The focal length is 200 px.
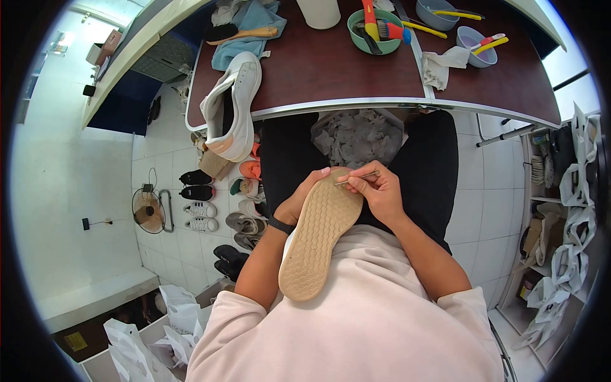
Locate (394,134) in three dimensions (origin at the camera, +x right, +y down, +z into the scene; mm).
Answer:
(311, -188, 659)

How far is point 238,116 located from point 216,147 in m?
0.068

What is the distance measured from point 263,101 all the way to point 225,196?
2.849 ft

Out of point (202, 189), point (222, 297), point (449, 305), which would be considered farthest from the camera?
point (202, 189)

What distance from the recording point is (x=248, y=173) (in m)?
0.985

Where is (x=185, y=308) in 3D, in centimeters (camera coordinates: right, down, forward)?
(-49.9, 49.2, 54.6)

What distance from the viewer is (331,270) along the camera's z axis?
0.316 m

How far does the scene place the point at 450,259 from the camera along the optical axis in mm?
280

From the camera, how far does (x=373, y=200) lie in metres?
0.319

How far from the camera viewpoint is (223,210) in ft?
3.636

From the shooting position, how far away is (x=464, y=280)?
25.5 cm

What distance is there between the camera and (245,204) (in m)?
0.960

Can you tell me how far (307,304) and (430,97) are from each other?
1.456 feet

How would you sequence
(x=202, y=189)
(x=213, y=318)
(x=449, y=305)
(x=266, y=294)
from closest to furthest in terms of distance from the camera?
(x=449, y=305) → (x=213, y=318) → (x=266, y=294) → (x=202, y=189)

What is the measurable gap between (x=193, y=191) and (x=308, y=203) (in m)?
1.019

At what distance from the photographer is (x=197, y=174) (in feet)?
3.422

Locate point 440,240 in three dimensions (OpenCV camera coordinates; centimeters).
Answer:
(27.9, 11.9, 34.1)

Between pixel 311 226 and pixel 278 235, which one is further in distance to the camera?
pixel 278 235

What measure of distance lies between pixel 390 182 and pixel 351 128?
491 millimetres

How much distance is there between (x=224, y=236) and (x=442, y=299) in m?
1.167

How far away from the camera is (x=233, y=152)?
1.115 feet

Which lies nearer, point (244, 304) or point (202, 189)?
point (244, 304)
